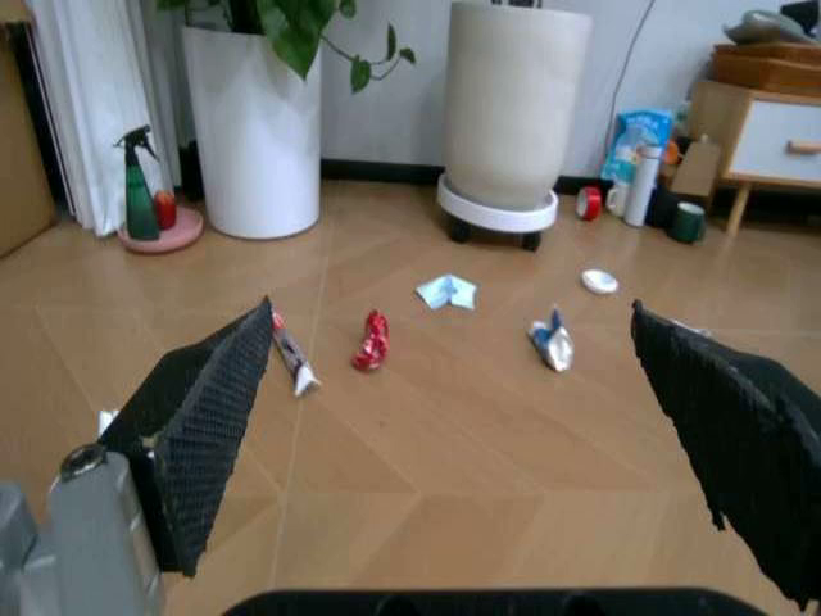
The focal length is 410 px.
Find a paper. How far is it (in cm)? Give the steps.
Pixel: (445, 289)
Endpoints: (416, 291), (475, 293)
Size in the image = √((475 − 416)² + (293 − 291)²) = 59 px
True size ≈ 15.3 cm
Depth = focal length × true size / size in the image = 410 × 15.3 / 59 = 106.3 cm
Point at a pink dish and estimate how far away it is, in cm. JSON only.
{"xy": [184, 234], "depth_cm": 115.5}
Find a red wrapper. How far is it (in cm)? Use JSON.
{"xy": [372, 353], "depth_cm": 82.9}
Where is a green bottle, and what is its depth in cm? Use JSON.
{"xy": [141, 218], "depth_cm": 111.1}
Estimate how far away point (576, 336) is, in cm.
98.1
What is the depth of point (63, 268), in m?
1.02
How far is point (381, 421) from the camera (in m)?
0.74
